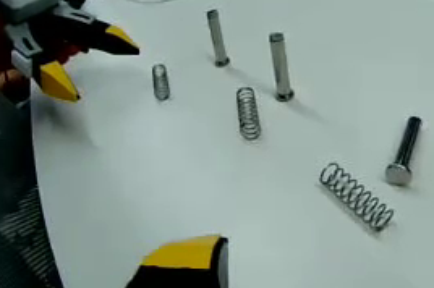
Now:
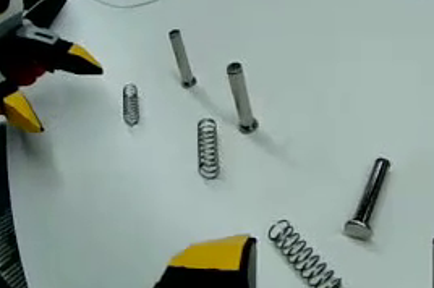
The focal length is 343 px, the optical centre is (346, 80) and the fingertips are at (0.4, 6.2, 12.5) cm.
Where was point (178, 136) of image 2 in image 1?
[212, 107]
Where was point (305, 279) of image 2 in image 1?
[357, 213]
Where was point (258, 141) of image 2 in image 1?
[294, 108]
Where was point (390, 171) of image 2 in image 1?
[422, 129]
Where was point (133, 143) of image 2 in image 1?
[164, 116]
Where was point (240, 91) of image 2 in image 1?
[280, 60]
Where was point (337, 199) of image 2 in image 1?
[375, 152]
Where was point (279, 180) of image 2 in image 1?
[317, 139]
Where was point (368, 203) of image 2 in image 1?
[405, 151]
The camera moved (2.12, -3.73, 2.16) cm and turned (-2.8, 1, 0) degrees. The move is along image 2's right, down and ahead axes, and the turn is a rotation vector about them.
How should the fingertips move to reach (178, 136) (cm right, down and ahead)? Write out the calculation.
In image 1: (212, 107)
Lens distortion: too large to triangulate
Depth by eye ≈ 25.5 cm
Right of the camera ≈ -13.7 cm
Down from the camera ≈ 4.6 cm
From the fingertips = (right, down, depth) - fingertips = (-13.7, 4.6, 25.5) - (0.4, 6.2, 12.5) = (-14.1, -1.6, 13.0) cm
Would closing now pinch that exact spot? no
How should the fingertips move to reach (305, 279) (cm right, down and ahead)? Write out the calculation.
In image 1: (357, 213)
Lens distortion: too large to triangulate
Depth by eye ≈ 16.4 cm
Right of the camera ≈ -2.2 cm
Down from the camera ≈ 10.9 cm
From the fingertips = (right, down, depth) - fingertips = (-2.2, 10.9, 16.4) - (0.4, 6.2, 12.5) = (-2.6, 4.7, 3.9) cm
Would closing now pinch that exact spot? no
